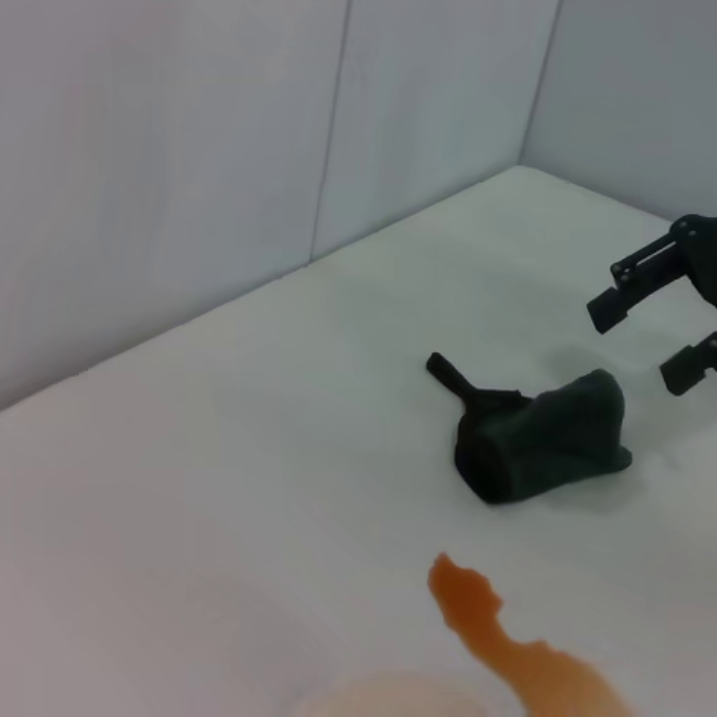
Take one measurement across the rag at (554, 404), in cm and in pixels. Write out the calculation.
Real span ≈ 10.1 cm
Edges: (458, 432), (618, 386)
Apparent span = √((618 - 458)² + (432 - 386)²) = 166 px
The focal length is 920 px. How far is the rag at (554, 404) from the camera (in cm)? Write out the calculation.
Depth = focal length · real span / apparent span = 920 · 10.1 / 166 = 56.0 cm
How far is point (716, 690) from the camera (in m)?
0.428
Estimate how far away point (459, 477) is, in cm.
51.5
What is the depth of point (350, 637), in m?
0.405
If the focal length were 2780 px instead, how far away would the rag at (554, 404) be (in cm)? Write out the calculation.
Depth = focal length · real span / apparent span = 2780 · 10.1 / 166 = 169.1 cm
